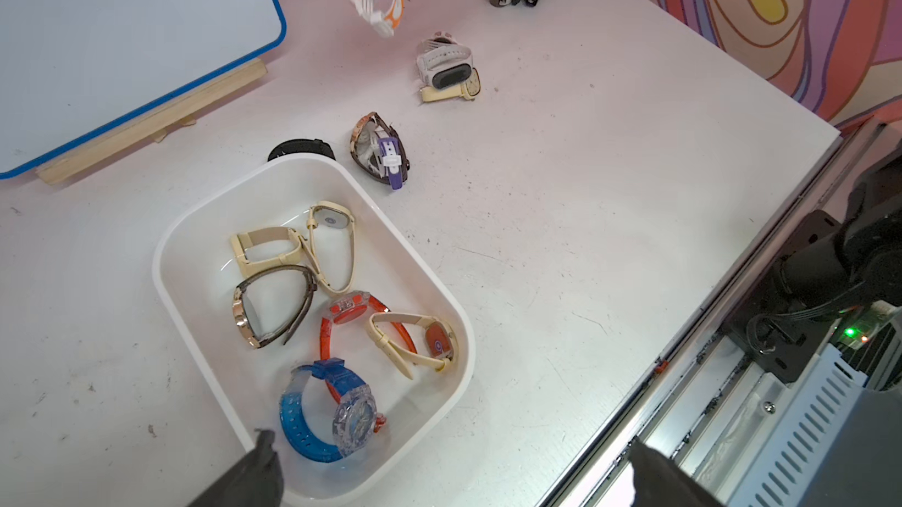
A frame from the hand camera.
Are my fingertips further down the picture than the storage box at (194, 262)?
yes
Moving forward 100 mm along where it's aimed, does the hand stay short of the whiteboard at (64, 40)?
yes
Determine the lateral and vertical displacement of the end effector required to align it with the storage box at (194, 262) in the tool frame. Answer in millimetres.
left 212 mm, down 51 mm
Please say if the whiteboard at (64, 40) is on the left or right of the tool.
left
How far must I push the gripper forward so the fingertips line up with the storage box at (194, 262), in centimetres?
approximately 21.1 cm
